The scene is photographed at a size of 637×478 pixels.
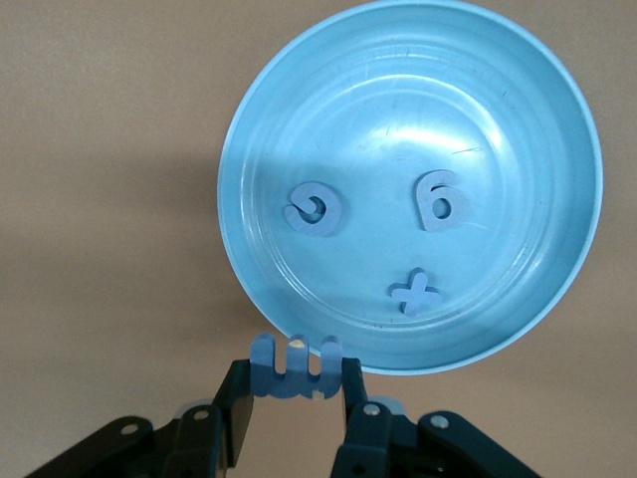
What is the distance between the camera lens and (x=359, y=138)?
0.212 meters

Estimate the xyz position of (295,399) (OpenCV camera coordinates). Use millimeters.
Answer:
(-17, 108, 261)

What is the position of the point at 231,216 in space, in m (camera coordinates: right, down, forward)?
(-0.049, -0.013, 0.214)

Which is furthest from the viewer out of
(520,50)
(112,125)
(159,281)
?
(159,281)

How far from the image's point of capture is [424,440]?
0.105 m

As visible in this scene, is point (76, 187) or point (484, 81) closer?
point (484, 81)

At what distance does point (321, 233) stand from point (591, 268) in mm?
158

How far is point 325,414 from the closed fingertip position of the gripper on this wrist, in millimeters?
116

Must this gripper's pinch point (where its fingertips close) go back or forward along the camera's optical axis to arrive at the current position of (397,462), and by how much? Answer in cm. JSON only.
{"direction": "back", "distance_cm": 6.0}

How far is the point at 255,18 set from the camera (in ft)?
0.681

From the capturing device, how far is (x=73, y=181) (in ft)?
0.786

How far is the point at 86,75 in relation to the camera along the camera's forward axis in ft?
0.732

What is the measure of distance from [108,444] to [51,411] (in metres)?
0.244

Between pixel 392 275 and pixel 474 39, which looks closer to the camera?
pixel 474 39

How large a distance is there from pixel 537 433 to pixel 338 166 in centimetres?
21.7

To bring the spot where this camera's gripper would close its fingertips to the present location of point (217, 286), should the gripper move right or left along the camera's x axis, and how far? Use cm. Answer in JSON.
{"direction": "left", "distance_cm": 5.5}

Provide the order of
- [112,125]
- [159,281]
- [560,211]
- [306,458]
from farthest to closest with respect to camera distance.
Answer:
[306,458] → [159,281] → [112,125] → [560,211]

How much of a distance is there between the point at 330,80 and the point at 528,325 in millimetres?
168

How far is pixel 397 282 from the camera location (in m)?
0.230

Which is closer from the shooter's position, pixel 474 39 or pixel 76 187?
pixel 474 39

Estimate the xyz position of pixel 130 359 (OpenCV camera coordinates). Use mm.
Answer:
(-132, 83, 266)

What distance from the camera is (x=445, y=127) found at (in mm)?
207

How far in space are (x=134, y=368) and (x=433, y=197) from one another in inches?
9.06

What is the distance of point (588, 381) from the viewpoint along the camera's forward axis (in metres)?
0.239

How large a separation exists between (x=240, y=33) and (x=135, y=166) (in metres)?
0.100

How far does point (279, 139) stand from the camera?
21.0 cm

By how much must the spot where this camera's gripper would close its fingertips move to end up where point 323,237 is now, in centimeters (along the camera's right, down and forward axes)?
(1.3, -6.2, 6.4)
